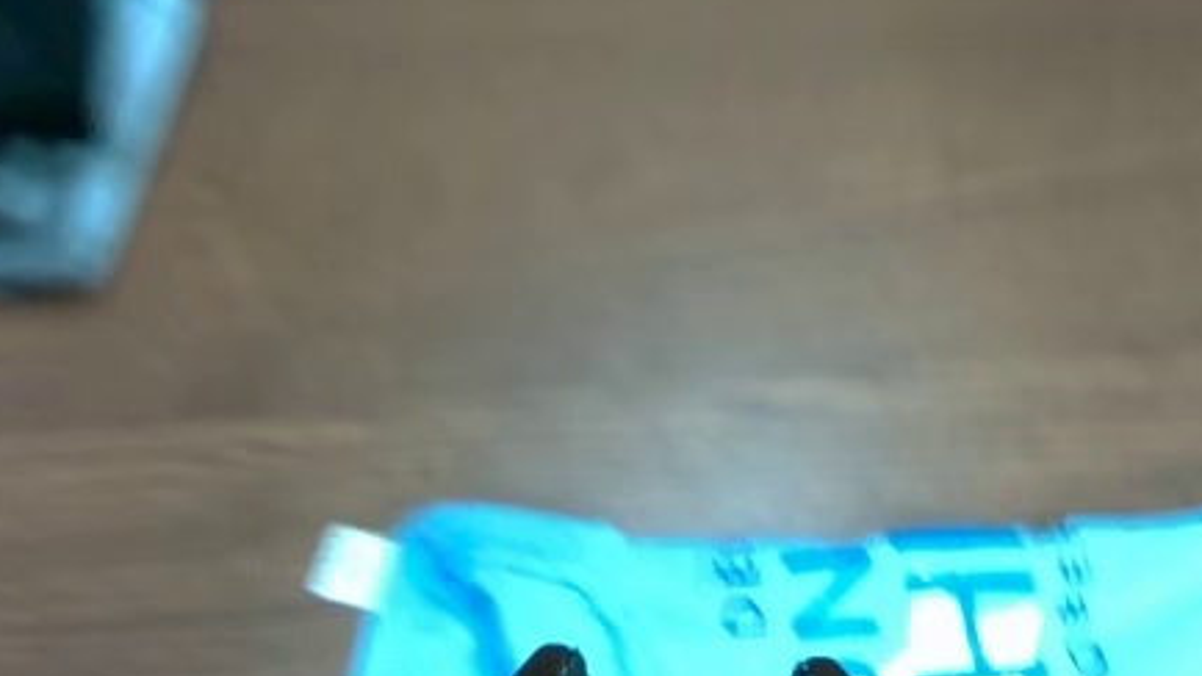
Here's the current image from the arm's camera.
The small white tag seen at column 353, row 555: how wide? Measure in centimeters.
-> 2.6 centimeters
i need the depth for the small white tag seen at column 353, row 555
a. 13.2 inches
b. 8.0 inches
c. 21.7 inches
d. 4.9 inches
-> a
